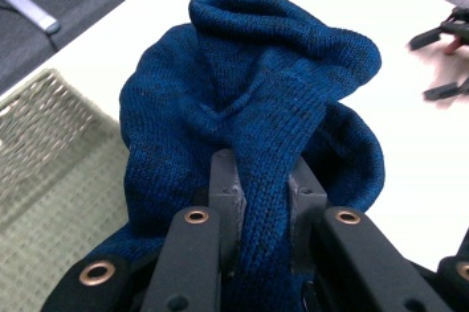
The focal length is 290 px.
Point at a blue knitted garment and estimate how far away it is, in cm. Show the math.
Location: (237, 85)
Edge pixels: (120, 97), (370, 204)
Span in the image = √((370 − 120)² + (204 − 97)²) = 272 px
Real span ≈ 11.6 cm
Distance = focal length × real span / span in the image = 290 × 11.6 / 272 = 12.4 cm
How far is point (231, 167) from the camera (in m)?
0.096
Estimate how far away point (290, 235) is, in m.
0.082
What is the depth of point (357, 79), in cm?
10.9
